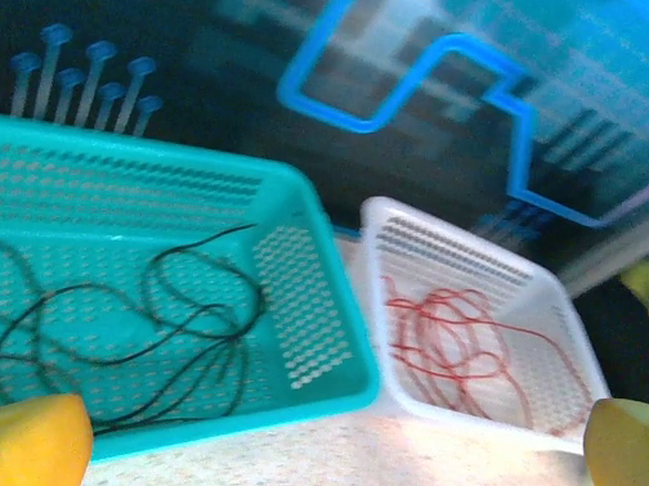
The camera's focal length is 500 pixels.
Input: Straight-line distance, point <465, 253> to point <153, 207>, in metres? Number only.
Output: 0.397
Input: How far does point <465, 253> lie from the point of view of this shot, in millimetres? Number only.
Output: 664
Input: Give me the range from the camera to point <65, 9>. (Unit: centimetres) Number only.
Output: 41.8
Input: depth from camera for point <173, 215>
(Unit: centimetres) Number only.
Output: 50.6
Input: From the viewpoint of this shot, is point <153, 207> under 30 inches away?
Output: Yes
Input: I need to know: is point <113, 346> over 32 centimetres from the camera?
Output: Yes
